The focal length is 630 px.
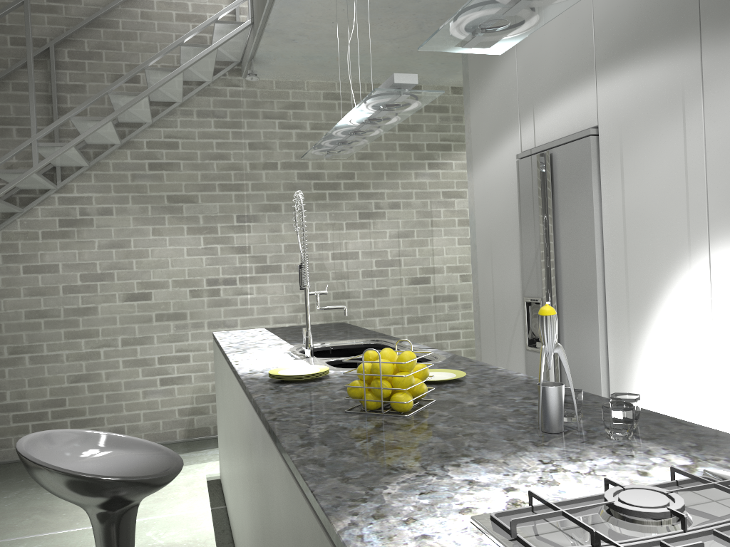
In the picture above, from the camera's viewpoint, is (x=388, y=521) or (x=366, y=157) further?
(x=366, y=157)

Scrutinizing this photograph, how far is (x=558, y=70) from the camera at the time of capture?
3546 millimetres

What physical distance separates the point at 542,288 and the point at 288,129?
2.77 meters

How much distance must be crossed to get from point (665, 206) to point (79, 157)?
3.82 m

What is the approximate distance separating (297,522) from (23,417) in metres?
4.39

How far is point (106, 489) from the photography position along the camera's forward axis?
164 cm

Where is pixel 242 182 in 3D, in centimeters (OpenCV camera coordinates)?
(-103, -76, 532)

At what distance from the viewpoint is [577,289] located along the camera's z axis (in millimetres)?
3417

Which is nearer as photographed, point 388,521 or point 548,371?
point 388,521

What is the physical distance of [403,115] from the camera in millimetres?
2848

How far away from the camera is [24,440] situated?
1770 millimetres

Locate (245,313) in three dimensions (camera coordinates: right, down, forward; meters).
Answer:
(-1.01, 0.34, 5.33)

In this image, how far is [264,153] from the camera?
17.6 ft

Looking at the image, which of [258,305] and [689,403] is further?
[258,305]

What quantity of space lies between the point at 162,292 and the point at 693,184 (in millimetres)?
3942

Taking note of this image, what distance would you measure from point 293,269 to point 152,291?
1.17 metres

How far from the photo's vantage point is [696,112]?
8.65 feet

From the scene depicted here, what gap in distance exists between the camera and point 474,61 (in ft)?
14.8

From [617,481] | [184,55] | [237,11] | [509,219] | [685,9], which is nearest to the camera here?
[617,481]

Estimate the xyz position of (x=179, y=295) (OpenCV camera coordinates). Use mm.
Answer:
(-1520, 178, 5173)

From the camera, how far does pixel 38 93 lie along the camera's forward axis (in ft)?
16.0

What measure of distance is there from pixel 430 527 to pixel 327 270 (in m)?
4.63

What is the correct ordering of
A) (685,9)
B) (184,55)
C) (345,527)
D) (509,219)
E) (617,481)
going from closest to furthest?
(345,527)
(617,481)
(685,9)
(509,219)
(184,55)
